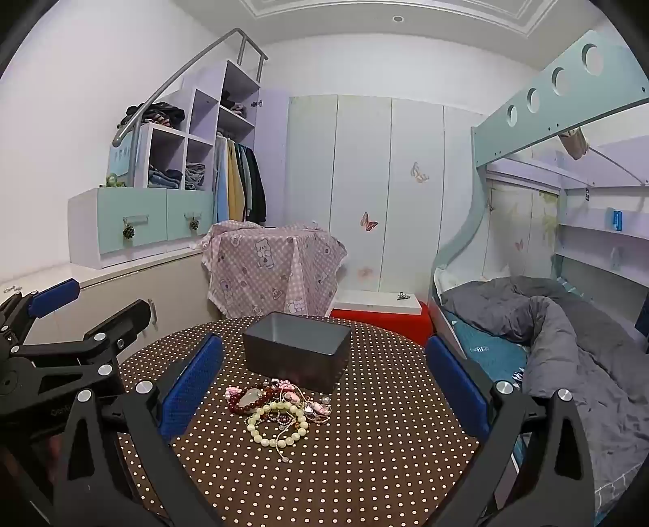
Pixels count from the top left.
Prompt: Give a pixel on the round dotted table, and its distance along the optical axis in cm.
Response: <385, 454>, 20 cm

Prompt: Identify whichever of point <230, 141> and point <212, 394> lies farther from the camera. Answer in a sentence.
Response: Point <230, 141> is the farther one.

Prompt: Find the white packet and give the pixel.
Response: No white packet in view, so I can't say.

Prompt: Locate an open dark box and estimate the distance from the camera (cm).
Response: <298, 353>, 31 cm

